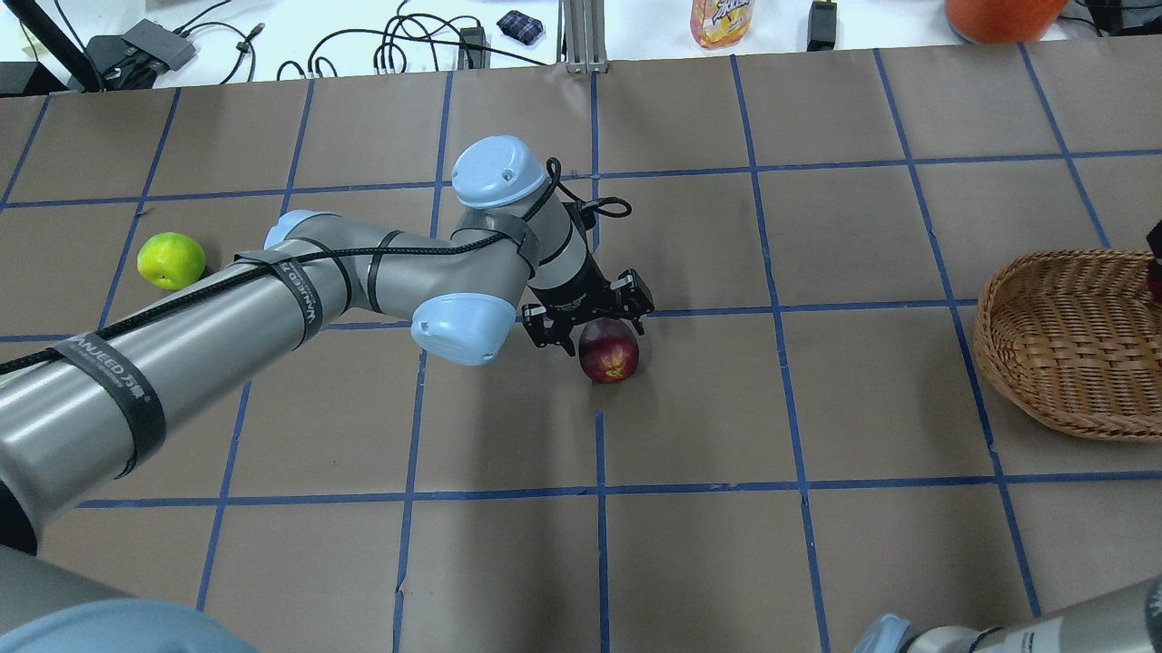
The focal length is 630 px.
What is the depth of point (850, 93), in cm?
102.6
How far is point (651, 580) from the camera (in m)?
0.739
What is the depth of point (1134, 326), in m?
0.817
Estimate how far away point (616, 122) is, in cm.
102.6
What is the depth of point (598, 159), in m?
0.996
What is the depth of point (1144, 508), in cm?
74.4
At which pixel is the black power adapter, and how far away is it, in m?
(480, 58), 1.171 m
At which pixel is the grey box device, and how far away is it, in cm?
(173, 49), 122.8 cm
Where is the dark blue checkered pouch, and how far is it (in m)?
(526, 29), 1.208 m
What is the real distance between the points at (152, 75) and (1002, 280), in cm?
148.7
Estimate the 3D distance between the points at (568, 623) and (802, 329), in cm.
47.9
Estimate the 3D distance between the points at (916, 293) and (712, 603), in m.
0.498
